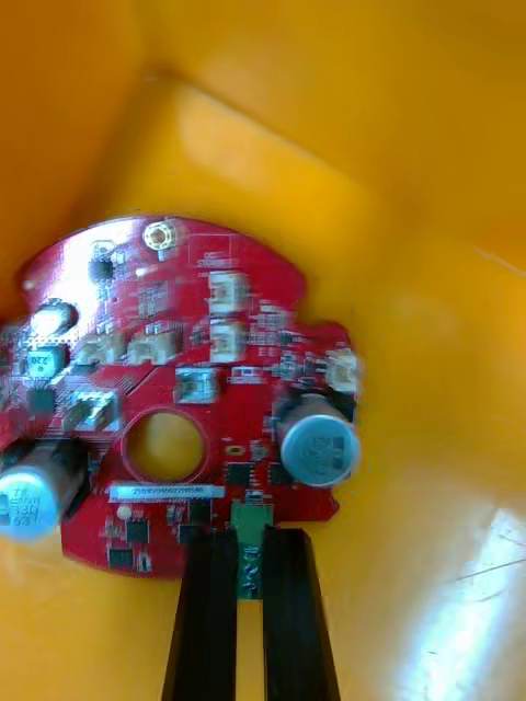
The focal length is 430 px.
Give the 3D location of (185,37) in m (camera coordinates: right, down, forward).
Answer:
(-0.014, -0.064, 0.091)

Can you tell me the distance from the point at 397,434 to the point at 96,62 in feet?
0.36

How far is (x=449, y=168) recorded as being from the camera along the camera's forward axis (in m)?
0.09

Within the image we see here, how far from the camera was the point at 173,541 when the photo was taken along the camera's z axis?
0.339ft

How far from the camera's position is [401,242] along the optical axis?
110mm

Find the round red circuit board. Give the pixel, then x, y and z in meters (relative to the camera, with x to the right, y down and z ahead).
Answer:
[186, 362], at (-0.015, 0.005, 0.101)

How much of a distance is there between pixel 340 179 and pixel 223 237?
35 millimetres

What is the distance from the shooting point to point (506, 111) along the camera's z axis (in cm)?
6.8

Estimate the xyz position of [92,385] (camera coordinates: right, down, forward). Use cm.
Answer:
(-3.7, 1.0, 10.0)

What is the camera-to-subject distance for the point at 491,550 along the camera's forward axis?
11.3 cm

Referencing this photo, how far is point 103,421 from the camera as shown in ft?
0.33

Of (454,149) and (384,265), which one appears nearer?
(454,149)

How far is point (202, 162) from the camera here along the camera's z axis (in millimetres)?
108

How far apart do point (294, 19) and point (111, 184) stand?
0.06m

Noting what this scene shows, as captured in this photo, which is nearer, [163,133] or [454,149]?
[454,149]

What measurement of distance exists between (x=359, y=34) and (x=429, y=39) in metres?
0.01

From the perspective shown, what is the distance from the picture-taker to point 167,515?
10.3cm
